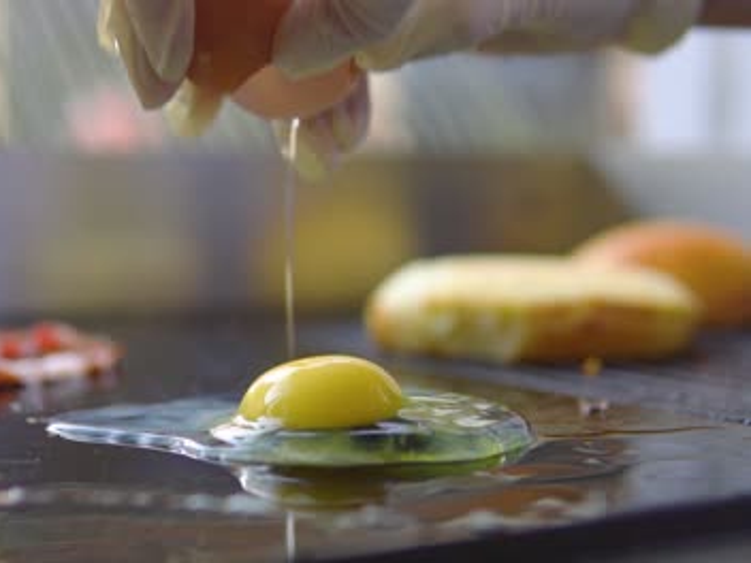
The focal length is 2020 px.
i need the depth for the bread roll at x=530, y=312
Use cm. Answer in JSON.
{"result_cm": 67.3}
Distance, the egg at x=312, y=421 to the egg yolk at x=323, y=395 in cm? Answer in JSON.
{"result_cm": 0.7}
Give me the direct distance from the bread roll at x=530, y=312 to the spot at pixel x=668, y=1. Use cm. Answer in JSON.
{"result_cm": 13.7}
The spot at pixel x=440, y=299 is how far from the camera in cm? Answer in JSON.
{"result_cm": 69.8}
Estimate, in the real 3D scene, the distance from the spot at pixel x=233, y=150 to the spot at pixel x=440, y=299. Use cm. Answer in JSON.
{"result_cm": 20.9}
What's the depth of the spot at pixel x=668, y=1 in this frame in cm? Answer in JSON.
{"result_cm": 57.3}
For the egg yolk at x=323, y=395 and the spot at pixel x=233, y=150, which is farther from the camera? Answer in JSON.
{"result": "spot at pixel x=233, y=150"}
